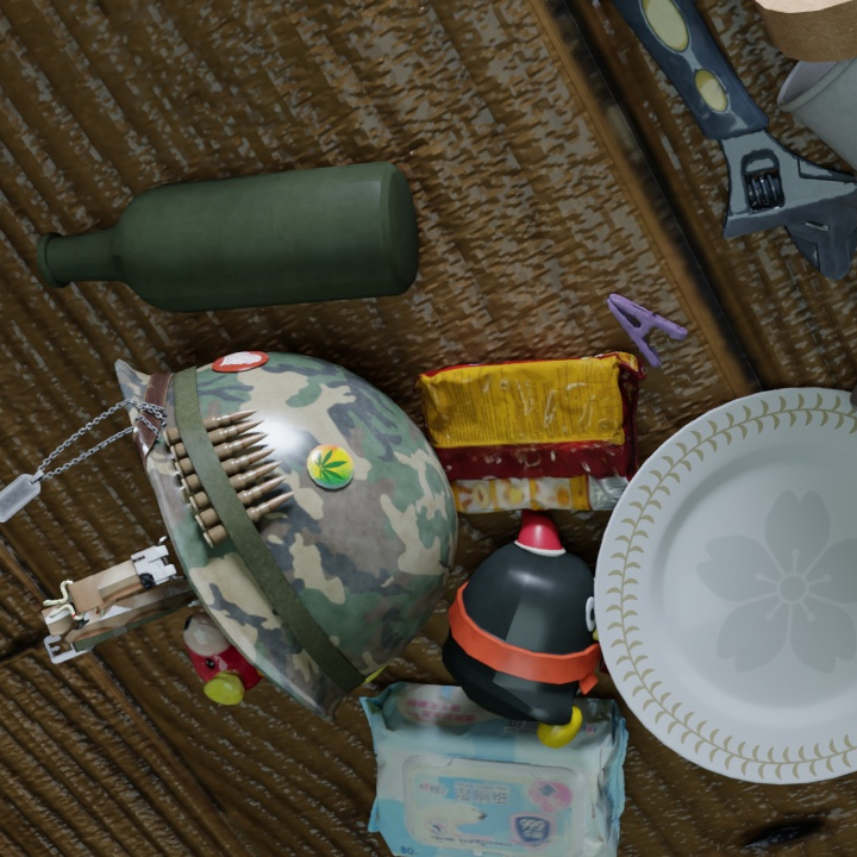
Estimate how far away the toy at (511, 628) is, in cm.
66.6
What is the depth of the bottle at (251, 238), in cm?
60.2
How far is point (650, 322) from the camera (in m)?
0.621
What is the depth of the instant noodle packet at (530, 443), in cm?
64.6
